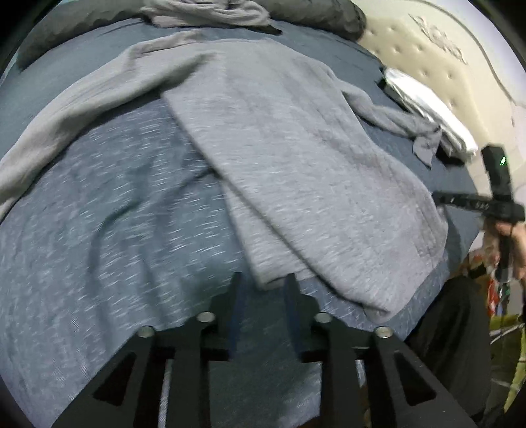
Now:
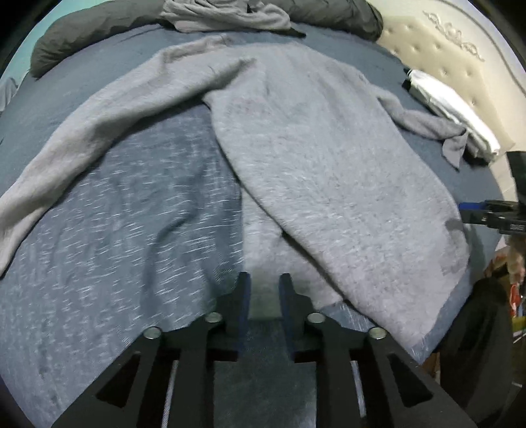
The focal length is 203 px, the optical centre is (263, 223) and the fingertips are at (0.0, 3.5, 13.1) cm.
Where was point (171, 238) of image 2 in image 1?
[114, 225]
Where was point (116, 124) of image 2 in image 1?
[79, 118]
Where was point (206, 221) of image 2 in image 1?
[146, 209]
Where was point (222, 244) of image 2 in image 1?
[159, 231]
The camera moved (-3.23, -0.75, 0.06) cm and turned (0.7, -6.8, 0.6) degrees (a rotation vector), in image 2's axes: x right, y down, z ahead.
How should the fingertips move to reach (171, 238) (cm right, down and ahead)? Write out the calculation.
Same point in image 1: (114, 225)
Lens distortion: too large to triangulate
Depth by eye ≈ 14.7 cm
Right of the camera ≈ -7.2 cm
Down from the camera ≈ 1.2 cm
Offset = (right, down, depth) - fingertips = (-7.2, 1.2, 14.7) - (0.0, 3.5, 13.1) = (-7.2, -2.3, 1.6) cm
Between the fingers? no
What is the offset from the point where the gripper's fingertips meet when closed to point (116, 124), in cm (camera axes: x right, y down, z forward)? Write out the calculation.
Same point in image 1: (79, 118)
Lens distortion: too large to triangulate
Depth by eye ≈ 16.4 cm
Right of the camera ≈ -16.8 cm
Down from the camera ≈ -11.3 cm
Offset = (right, down, depth) - fingertips = (-16.8, -11.3, 16.4) - (0.0, 3.5, 13.1) = (-16.8, -14.8, 3.3) cm
Between the fingers? no
